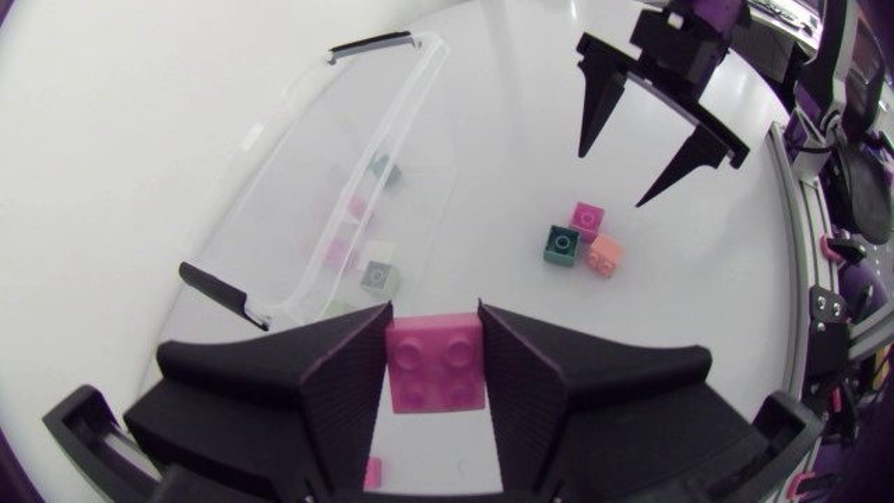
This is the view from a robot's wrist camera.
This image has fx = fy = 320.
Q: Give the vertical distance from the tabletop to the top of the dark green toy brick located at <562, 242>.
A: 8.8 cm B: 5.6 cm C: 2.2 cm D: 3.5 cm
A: C
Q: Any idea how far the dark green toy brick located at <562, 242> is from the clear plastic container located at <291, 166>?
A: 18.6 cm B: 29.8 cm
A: B
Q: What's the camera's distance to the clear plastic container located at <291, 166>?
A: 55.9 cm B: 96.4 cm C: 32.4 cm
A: C
